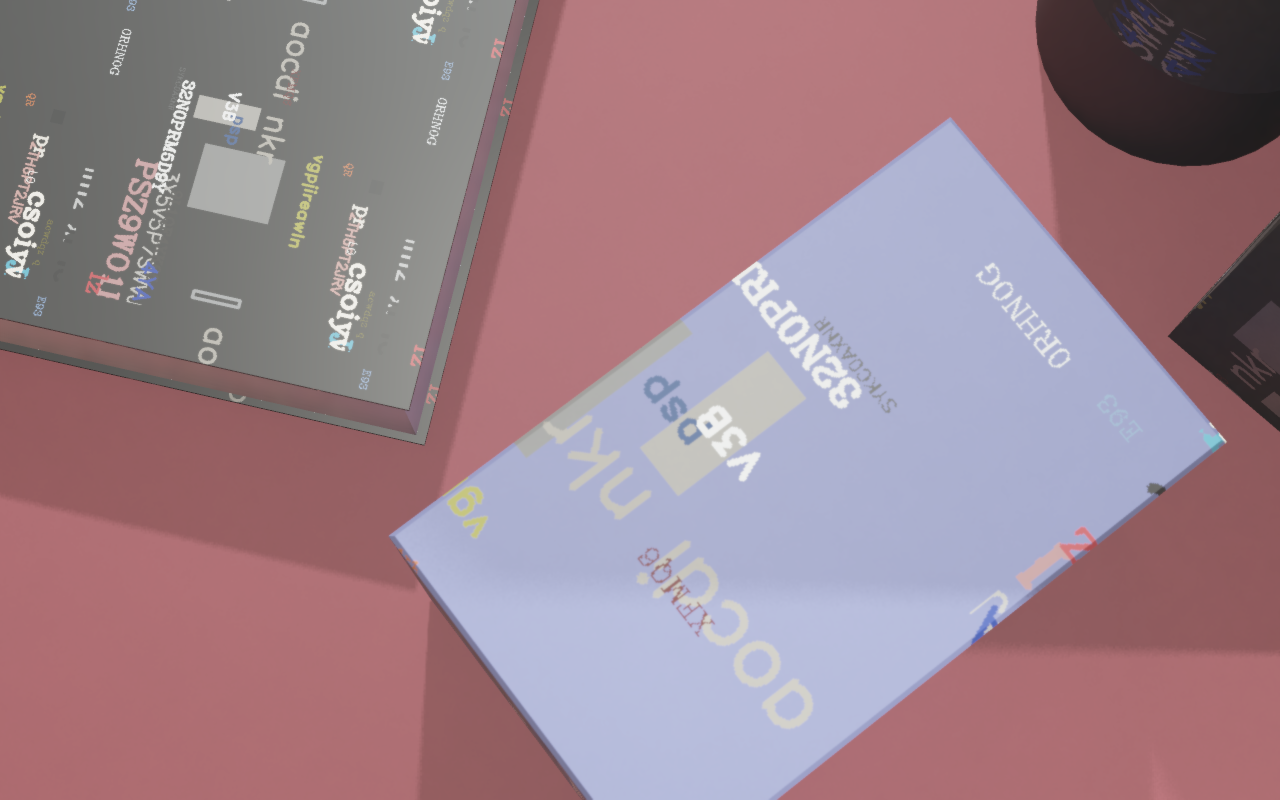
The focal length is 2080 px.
<question>How far away from the viewer does the box at [806, 491] sit in centimetres? Tell me briefly.</question>
<answer>33.1 cm from the camera.</answer>
<question>Tell me how far into the scene point [924, 140] sits, measured from the camera. Measure in centimetres. Tell me briefly.</question>
<answer>Maybe 34.5 cm.</answer>
<question>Checking: how far is point [1015, 179] from my camera right now in centimetres? Tell me briefly.</question>
<answer>I'd estimate 42.2 cm.</answer>
<question>Give the depth of point [1116, 300] relative to the camera. Measure in centimetres. Tell me briefly.</question>
<answer>Estimated at 41.6 cm.</answer>
<question>depth of point [142, 438]
Measure in centimetres. Tell me briefly.</question>
<answer>About 40.8 cm from the camera.</answer>
